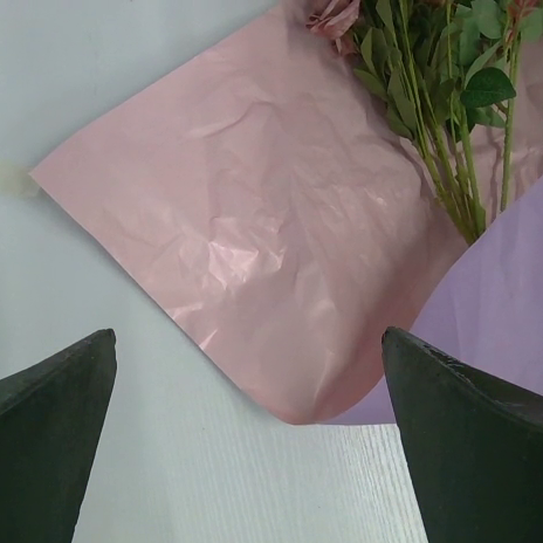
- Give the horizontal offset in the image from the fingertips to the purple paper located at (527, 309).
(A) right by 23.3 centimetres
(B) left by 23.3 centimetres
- (A)
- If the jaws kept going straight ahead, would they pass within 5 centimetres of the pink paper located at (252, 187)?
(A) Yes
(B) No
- (B)
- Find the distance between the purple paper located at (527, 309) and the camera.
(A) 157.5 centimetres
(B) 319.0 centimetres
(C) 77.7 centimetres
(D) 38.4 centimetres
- (D)
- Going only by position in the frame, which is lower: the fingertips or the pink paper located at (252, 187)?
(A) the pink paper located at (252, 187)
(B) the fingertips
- (B)
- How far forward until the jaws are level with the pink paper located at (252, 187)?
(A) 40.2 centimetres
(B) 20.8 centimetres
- (B)
